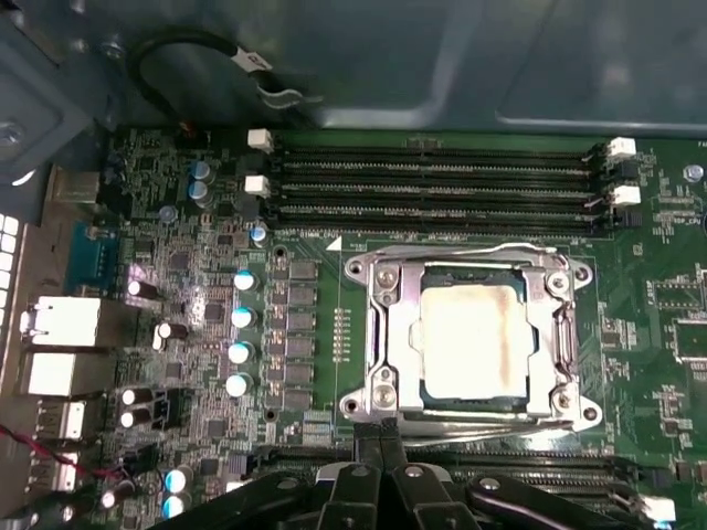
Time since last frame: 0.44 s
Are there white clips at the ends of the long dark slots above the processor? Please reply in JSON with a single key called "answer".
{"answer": "yes"}
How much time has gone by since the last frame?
0.44 s
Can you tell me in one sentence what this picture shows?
It shows a green computer motherboard inside a metal case, with a processor held in a metal socket frame and a black gripper reaching in from the bottom edge.
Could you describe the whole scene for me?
A green motherboard sits in a grey metal case, with a shiny processor clamped in its socket and long dark memory slots above and below it. The left side is crowded with small components, round capacitors and connector ports, and a black cable with a white label hangs near the top. A black gripper pokes into view at the bottom.
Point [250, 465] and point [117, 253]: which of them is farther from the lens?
Point [117, 253] is deeper.
